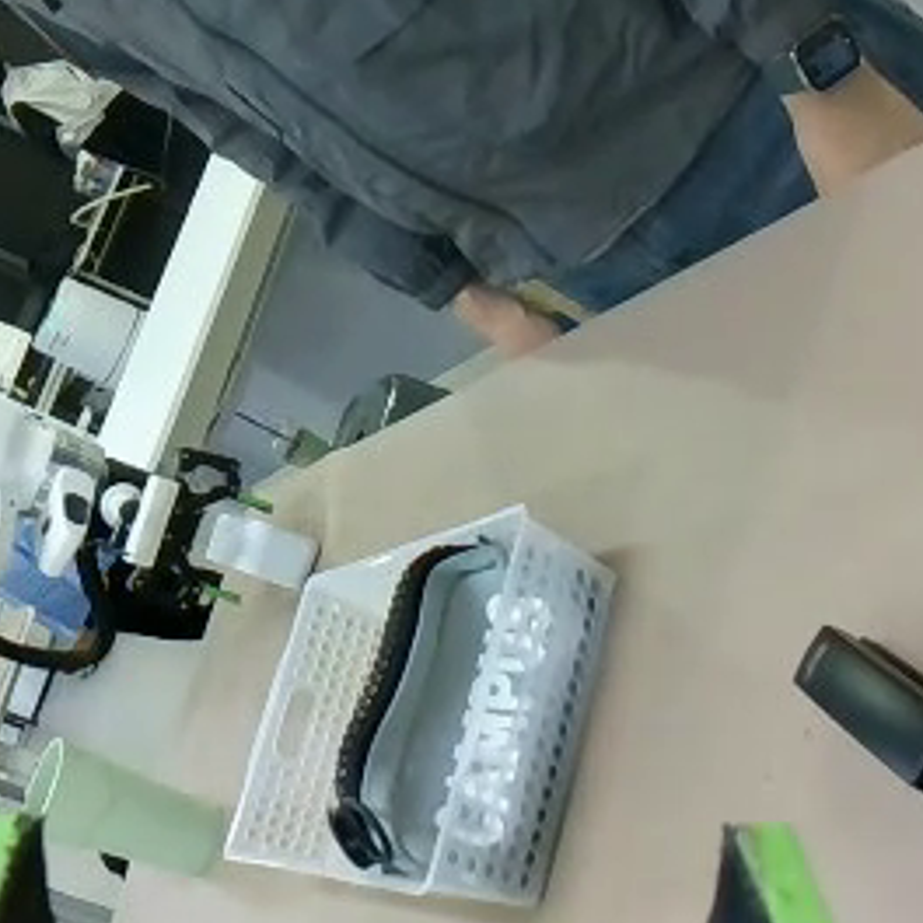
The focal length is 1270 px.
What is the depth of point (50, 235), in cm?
547.9
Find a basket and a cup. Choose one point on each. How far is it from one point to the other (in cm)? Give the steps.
Basket: pixel (484, 718), depth: about 66.4 cm
Cup: pixel (120, 816), depth: about 99.6 cm
Offset in the image plane: about 28.8 cm
Depth offset = 99.6 - 66.4 = 33.2 cm
Total distance = sqrt(offset in the image plane^2 + depth offset^2) = sqrt(28.8^2 + 33.2^2) = 44.0 cm
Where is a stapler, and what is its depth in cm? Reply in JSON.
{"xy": [921, 732], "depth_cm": 39.6}
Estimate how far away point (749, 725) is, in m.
0.54
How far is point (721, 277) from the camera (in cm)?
71.3
